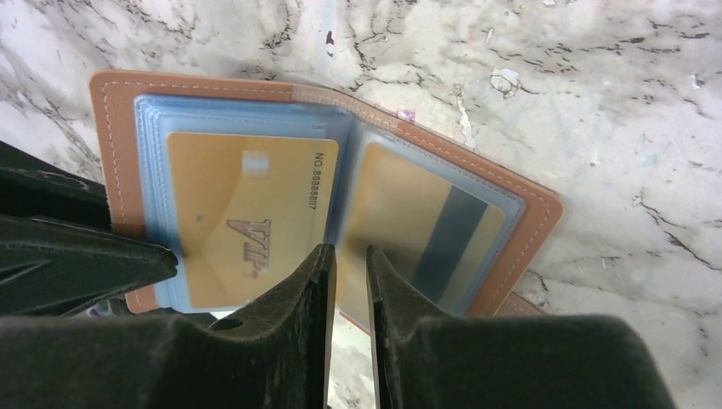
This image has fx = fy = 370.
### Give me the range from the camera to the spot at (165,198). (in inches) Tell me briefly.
Roughly 5.0 inches from the viewpoint.

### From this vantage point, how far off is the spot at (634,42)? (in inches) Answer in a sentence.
It's 3.4 inches away.

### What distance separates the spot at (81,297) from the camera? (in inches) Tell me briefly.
5.2 inches.

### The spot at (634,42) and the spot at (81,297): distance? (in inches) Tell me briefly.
Just about 7.3 inches.

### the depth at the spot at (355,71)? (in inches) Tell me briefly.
5.1 inches or so.

